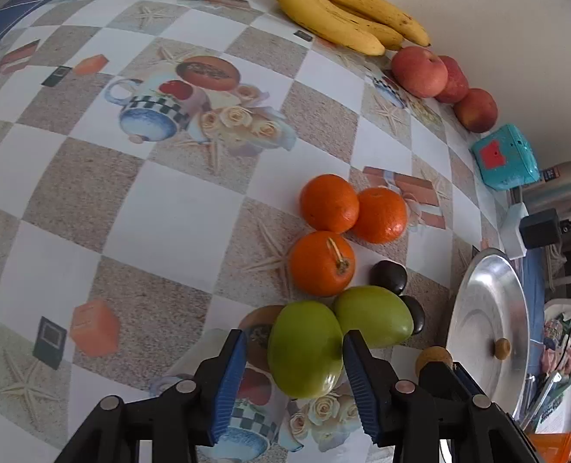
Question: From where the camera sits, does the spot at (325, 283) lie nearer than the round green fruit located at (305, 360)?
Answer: No

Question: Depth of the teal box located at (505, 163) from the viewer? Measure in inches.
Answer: 10.4 inches

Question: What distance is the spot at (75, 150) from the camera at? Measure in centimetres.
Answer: 12.4 centimetres

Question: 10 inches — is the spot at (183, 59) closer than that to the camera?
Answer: Yes

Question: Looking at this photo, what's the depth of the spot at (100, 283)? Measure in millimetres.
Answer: 112 millimetres

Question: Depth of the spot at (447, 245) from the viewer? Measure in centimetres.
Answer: 22.1 centimetres

